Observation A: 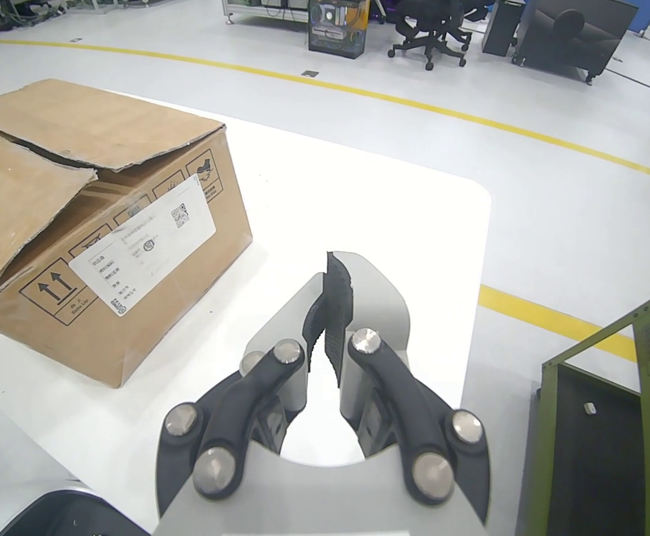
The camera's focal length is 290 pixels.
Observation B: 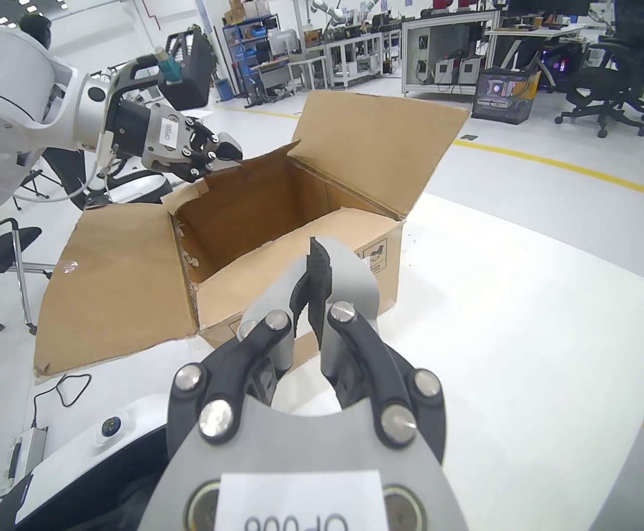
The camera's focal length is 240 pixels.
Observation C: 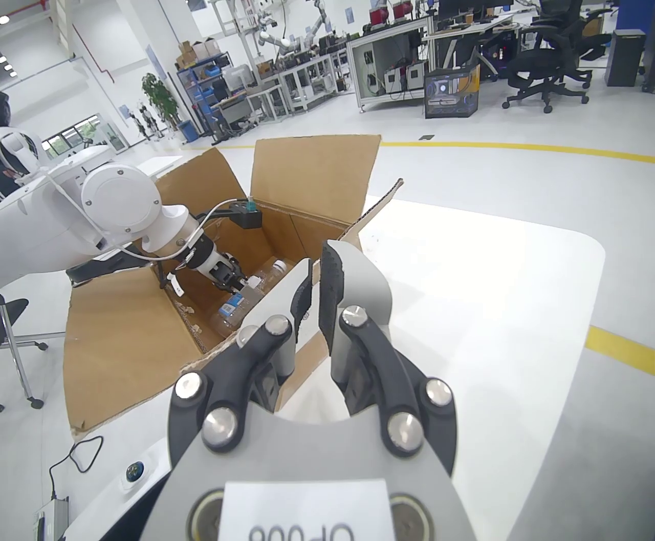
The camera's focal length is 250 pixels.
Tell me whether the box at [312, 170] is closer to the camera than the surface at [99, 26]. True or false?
True
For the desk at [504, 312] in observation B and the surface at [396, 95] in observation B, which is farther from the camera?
surface at [396, 95] in observation B
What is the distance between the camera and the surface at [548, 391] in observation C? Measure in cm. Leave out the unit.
26.3
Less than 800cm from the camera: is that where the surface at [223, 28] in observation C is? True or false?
True
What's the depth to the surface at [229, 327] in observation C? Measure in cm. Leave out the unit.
44.6
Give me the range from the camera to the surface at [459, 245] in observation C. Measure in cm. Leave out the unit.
46.0
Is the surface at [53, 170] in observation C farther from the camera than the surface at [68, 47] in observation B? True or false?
False
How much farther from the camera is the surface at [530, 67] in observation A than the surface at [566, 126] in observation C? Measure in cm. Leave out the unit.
96.9
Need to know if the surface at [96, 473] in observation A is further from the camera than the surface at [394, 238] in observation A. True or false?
False
